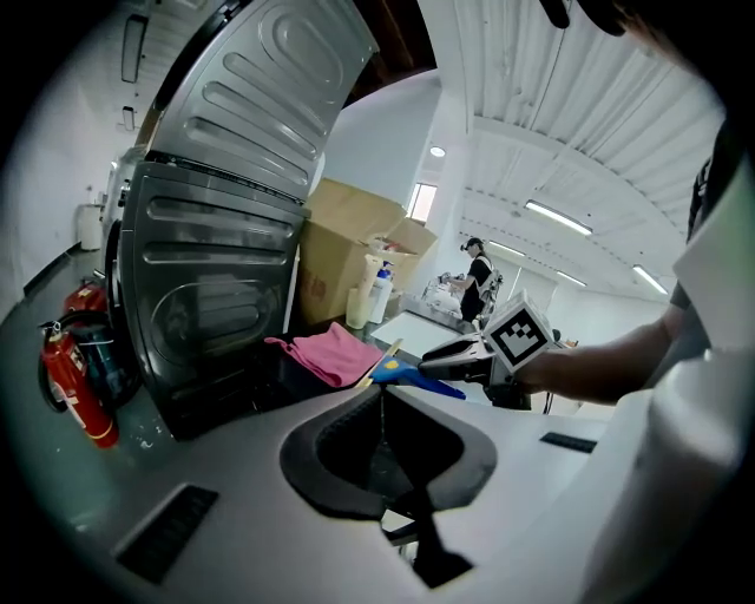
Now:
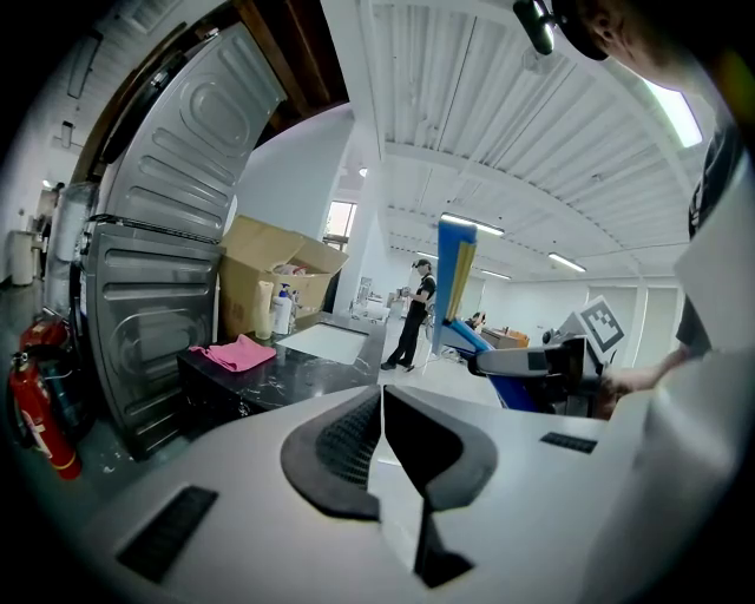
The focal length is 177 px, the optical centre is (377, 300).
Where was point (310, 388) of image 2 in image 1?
hidden
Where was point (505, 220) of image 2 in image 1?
[594, 218]
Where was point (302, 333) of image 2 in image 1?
[391, 322]
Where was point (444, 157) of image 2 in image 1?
[536, 138]
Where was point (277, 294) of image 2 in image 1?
[376, 273]
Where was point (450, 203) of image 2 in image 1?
[537, 191]
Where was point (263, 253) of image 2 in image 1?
[357, 221]
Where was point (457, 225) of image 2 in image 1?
moved
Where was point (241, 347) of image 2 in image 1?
[335, 341]
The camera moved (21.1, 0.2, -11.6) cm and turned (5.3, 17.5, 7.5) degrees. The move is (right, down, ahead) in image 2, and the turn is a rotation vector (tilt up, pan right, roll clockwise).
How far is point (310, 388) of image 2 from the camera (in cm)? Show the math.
Match in image 1: hidden, so can't triangulate
Estimated depth: about 37.0 cm
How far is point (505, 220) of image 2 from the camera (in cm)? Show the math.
Match in image 1: (594, 218)
Lens distortion: too large to triangulate
Estimated depth: about 276.1 cm
